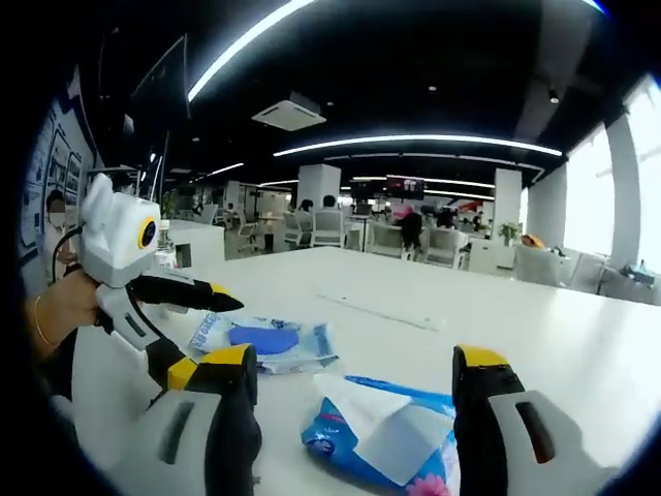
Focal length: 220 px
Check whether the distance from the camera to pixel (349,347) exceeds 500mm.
No.

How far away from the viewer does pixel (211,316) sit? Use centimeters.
The camera is 30.4cm from pixel (211,316).

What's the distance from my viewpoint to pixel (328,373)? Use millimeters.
It's about 255mm away.

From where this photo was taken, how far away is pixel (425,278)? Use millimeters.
Its depth is about 758mm.

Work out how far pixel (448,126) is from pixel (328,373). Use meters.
Somewhere around 4.280m.

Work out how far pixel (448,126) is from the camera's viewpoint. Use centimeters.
Pixel (448,126) sits about 322.8cm away.

